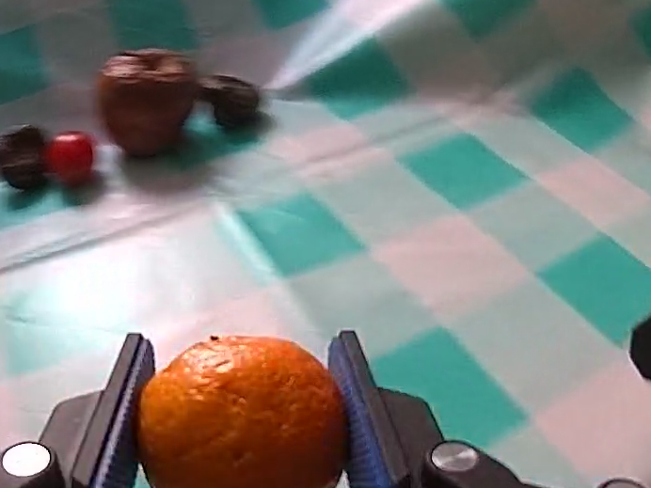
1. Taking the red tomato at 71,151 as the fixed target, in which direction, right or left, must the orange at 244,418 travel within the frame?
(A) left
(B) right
(A)
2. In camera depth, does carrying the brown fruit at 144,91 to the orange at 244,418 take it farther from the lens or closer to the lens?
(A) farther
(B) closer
(B)
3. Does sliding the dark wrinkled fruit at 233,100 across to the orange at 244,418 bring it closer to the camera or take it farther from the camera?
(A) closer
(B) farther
(A)
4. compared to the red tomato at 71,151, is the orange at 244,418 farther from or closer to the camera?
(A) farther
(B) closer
(B)
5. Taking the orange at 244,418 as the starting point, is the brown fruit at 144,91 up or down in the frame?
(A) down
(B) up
(B)
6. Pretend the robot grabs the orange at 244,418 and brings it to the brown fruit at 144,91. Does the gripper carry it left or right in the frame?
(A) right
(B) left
(B)
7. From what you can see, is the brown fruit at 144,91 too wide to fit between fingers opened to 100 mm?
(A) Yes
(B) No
(B)
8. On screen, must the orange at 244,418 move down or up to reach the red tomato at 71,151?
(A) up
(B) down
(A)
